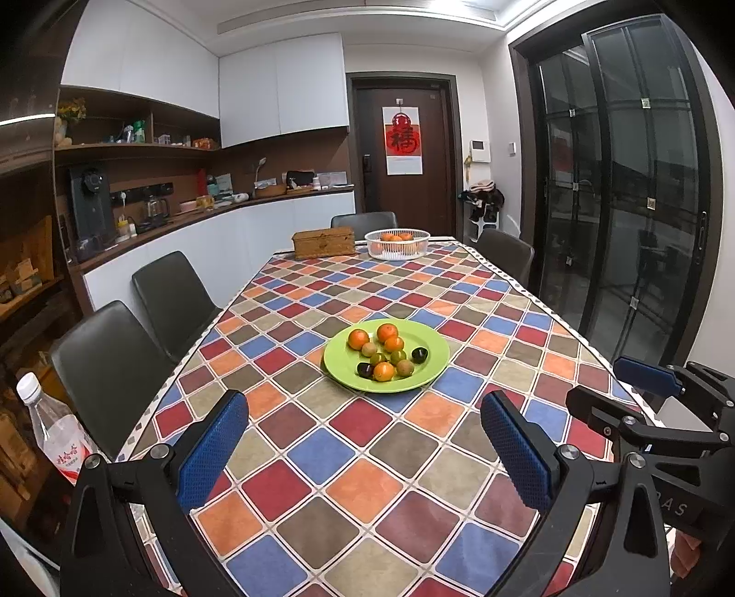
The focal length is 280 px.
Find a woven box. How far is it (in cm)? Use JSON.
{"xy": [324, 244], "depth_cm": 109.0}
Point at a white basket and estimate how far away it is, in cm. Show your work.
Pixel: (398, 250)
Opposite edges: (366, 244), (427, 244)
Apparent size = 427 - 366 = 61 px
Actual size ≈ 22.7 cm
Depth = focal length * actual size / apparent size = 280 * 22.7 / 61 = 104.2 cm
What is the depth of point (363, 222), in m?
1.428
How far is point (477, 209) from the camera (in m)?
2.050
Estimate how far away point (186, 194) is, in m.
1.725
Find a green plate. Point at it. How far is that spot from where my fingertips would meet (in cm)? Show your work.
Where the fingertips would meet: pixel (363, 385), depth ≈ 13.1 cm
Green plate: pixel (432, 368), depth ≈ 43.3 cm
Ahead = object depth - fingertip depth = 43.3 - 13.1 = 30.2 cm
Right of the fingertips ≈ 10.8 cm
Down from the fingertips ≈ 5.4 cm
Total distance = sqrt(ahead^2 + right^2 + down^2) = sqrt(30.2^2 + 10.8^2 + 5.4^2) = 32.5 cm
